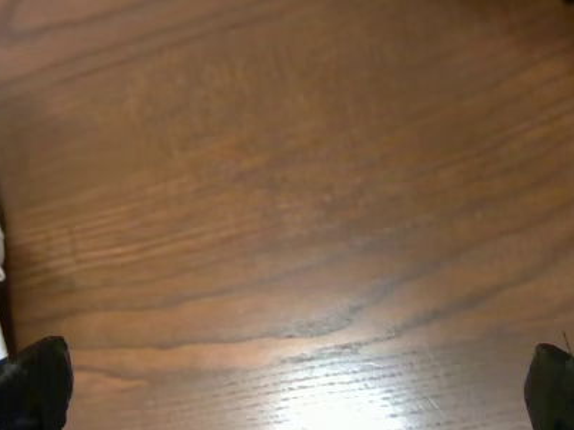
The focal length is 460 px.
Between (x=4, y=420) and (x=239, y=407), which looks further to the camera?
(x=239, y=407)

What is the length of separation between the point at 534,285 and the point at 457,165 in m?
0.070

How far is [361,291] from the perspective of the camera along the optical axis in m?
0.250

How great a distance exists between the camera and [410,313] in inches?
9.58

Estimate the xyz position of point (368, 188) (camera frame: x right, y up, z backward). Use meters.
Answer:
(0.043, 0.014, -0.244)

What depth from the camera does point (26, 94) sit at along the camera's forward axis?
305 millimetres

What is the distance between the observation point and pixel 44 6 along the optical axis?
0.967 ft

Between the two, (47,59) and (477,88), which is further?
(47,59)

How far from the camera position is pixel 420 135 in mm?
234

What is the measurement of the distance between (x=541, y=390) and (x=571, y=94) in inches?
6.87

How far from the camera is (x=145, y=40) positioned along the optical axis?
0.904 feet

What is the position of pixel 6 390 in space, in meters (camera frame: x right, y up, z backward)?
(-0.046, -0.029, -0.076)

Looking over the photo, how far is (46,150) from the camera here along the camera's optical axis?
0.304 meters

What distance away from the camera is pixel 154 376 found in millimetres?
294

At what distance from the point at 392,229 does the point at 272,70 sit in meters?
0.109

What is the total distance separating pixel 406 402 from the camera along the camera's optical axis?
0.248m

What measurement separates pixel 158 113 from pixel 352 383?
19.3 centimetres

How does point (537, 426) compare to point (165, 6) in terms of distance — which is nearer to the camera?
point (537, 426)

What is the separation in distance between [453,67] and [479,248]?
92 millimetres

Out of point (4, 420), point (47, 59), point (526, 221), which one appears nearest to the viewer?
point (4, 420)

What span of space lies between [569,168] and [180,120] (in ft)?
0.684

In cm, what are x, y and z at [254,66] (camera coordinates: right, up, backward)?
(-1.8, 8.3, -25.7)

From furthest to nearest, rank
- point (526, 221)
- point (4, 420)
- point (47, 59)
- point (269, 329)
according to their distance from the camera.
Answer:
point (47, 59) → point (269, 329) → point (526, 221) → point (4, 420)
